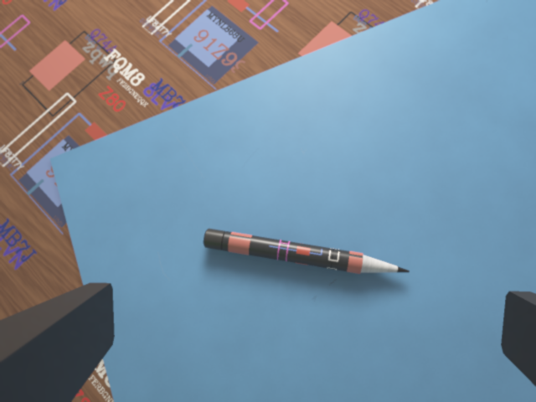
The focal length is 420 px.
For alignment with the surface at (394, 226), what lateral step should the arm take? 0.071 meters right to line up with the surface at (394, 226).
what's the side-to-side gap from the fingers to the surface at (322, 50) About 0.028 meters right, I think.
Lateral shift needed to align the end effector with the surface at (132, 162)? For the surface at (132, 162): 0.114 meters left.
